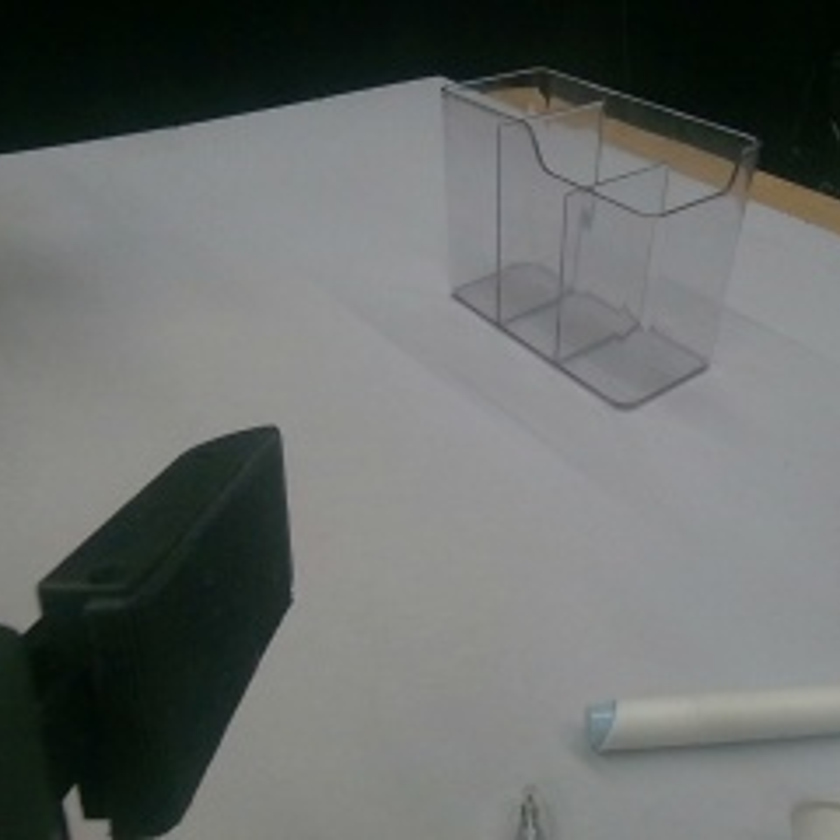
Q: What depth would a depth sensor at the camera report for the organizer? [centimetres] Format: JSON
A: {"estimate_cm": 27.8}
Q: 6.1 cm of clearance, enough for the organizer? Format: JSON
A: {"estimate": false}
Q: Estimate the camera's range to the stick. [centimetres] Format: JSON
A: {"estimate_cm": 20.1}
